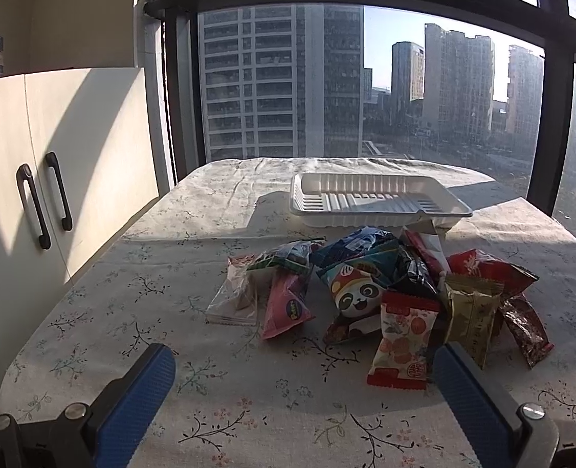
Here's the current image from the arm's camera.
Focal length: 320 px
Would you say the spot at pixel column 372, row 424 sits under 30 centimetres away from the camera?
yes

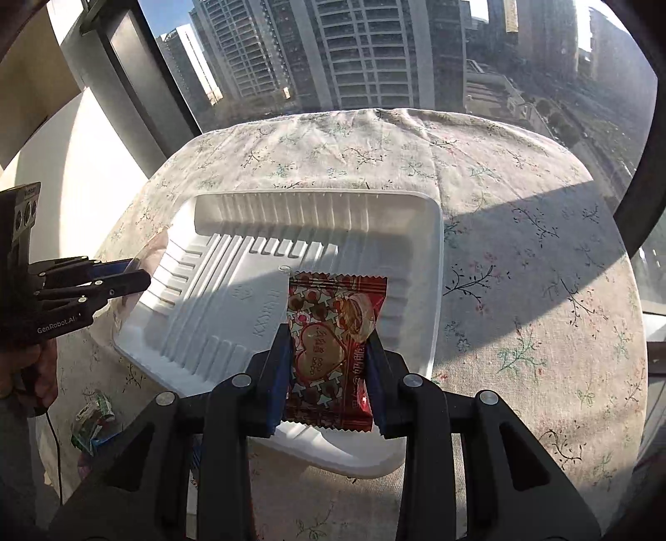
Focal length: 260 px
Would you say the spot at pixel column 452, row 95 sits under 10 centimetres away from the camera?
no

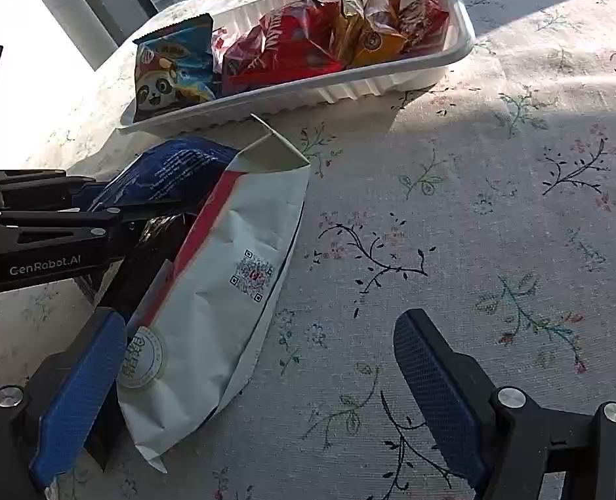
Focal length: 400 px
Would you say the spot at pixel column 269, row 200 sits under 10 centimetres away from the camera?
no

